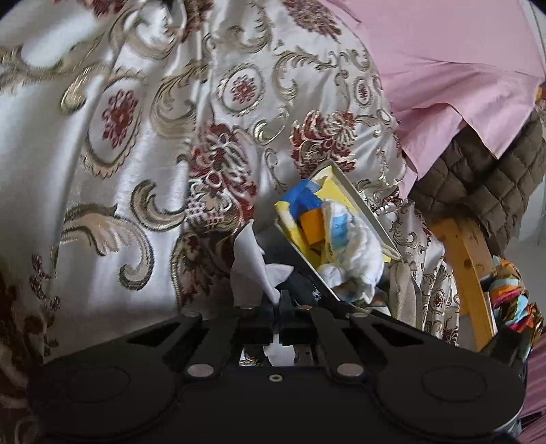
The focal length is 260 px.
Q1. What's the depth to the pink sheet at (454, 68)? Use centimetres.
A1. roughly 61.2 centimetres

Q2. Which sits closer to the camera, the tray at (358, 198) or the spot at (432, 213), in this frame?
A2. the tray at (358, 198)

Q3. What's the range from the camera to the spot at (322, 67)? Use centimetres.
A3. roughly 35.9 centimetres

